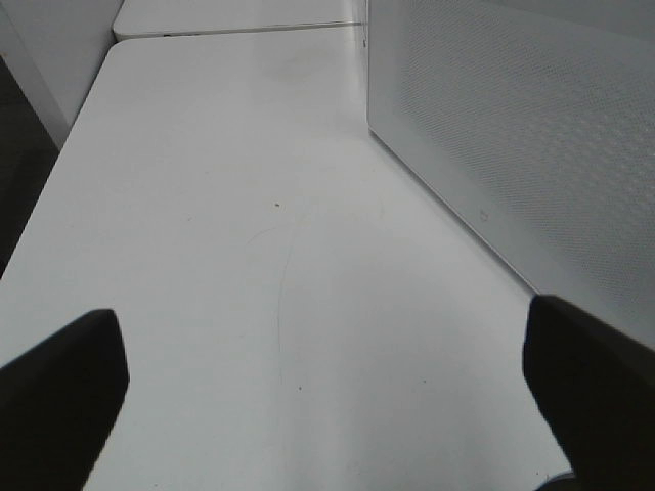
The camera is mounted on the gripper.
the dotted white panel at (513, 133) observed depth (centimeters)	35.1
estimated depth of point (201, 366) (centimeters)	38.9
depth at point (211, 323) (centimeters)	41.3
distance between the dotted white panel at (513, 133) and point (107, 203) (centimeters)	38.5
